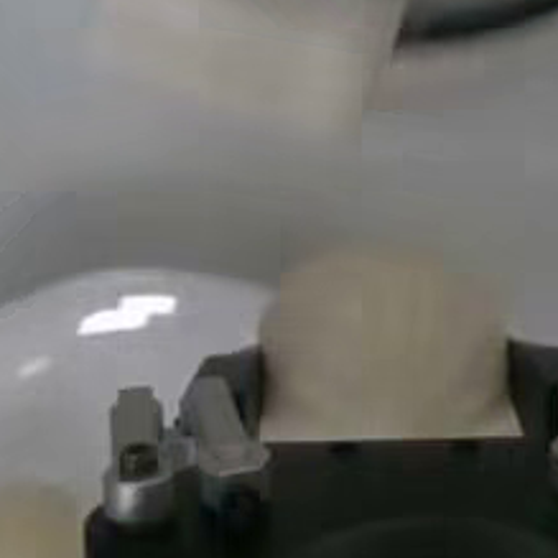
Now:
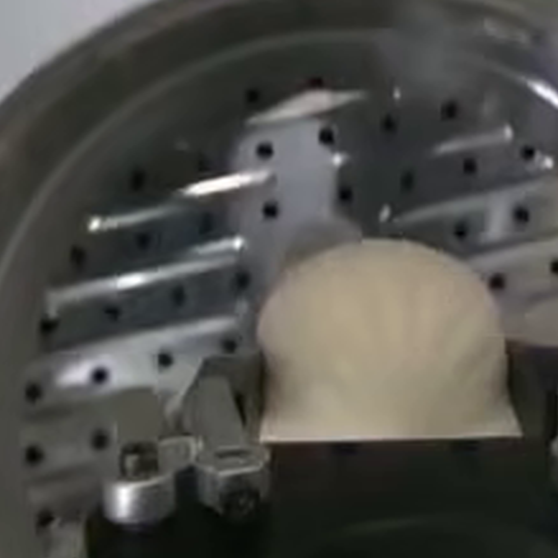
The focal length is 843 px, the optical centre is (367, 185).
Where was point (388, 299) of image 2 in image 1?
moved
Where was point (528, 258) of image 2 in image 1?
out of view
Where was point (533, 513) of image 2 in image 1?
on the gripper
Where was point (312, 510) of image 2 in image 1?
on the gripper
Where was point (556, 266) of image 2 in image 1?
out of view
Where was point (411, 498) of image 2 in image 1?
on the gripper
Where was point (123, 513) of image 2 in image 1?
on the gripper
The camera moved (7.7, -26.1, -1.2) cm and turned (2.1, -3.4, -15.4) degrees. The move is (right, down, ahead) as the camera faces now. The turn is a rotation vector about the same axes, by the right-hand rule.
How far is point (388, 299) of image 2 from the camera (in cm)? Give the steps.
Match in image 1: it moved, so can't triangulate
Depth ~ 22.8 cm
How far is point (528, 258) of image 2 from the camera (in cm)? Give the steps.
Match in image 1: out of view, so can't triangulate
Depth ~ 33.2 cm
